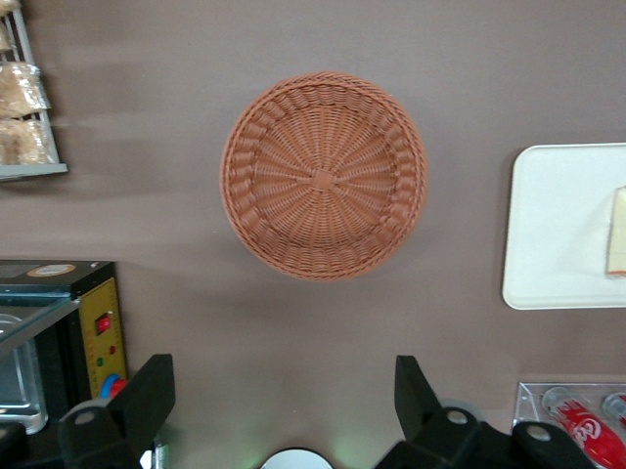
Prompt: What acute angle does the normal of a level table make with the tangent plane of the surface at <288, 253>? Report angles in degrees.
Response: 36

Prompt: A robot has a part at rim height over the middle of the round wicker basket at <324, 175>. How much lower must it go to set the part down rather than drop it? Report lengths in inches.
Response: 1.8

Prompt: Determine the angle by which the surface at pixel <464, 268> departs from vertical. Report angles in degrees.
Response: 90

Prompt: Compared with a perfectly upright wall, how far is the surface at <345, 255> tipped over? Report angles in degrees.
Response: 42

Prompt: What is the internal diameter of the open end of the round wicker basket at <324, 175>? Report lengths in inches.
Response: 10.8

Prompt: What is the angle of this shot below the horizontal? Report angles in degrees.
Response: 77

